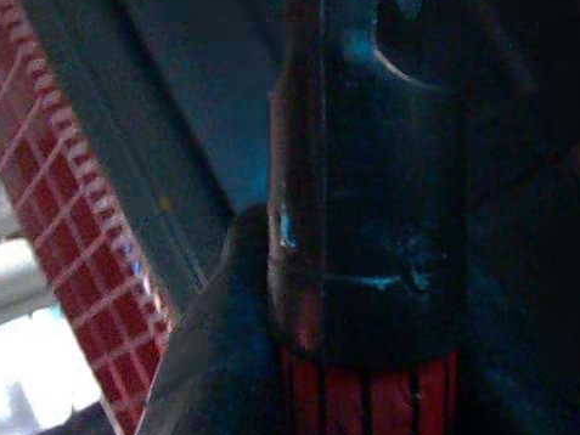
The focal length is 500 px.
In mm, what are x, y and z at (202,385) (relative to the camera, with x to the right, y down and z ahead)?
(-10, 19, 58)

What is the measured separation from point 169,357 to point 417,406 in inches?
1.21

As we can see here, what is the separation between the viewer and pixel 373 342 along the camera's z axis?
55 mm

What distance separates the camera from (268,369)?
0.061 meters

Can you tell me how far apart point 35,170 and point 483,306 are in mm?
518

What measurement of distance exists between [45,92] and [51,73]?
19mm

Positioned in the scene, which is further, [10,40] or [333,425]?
[10,40]

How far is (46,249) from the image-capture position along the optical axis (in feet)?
1.710

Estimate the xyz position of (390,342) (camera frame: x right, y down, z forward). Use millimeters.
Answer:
(11, 14, 55)

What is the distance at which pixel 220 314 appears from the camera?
0.065 metres

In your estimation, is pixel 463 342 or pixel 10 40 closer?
pixel 463 342

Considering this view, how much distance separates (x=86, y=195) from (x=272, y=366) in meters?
0.429

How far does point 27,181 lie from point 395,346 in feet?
1.770

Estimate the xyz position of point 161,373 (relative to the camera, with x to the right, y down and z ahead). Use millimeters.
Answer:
(-16, 19, 63)

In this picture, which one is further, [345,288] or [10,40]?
[10,40]

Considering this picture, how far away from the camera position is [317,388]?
0.192 ft

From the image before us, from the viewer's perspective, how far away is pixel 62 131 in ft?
1.460

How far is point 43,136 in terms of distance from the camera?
1.551 feet

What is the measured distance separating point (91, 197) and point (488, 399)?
1.438ft

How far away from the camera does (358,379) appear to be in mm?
57

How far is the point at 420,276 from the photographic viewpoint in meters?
0.055
